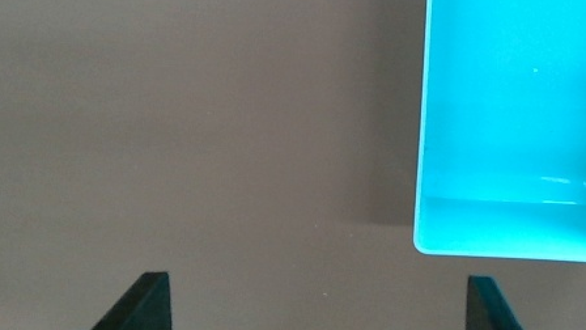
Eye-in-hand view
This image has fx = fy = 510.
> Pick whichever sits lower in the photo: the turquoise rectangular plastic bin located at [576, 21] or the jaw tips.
the jaw tips
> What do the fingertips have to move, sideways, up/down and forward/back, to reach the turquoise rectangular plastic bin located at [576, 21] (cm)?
23.7 centimeters right, 10.1 centimeters up, 36.0 centimeters forward
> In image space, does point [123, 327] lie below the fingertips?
yes
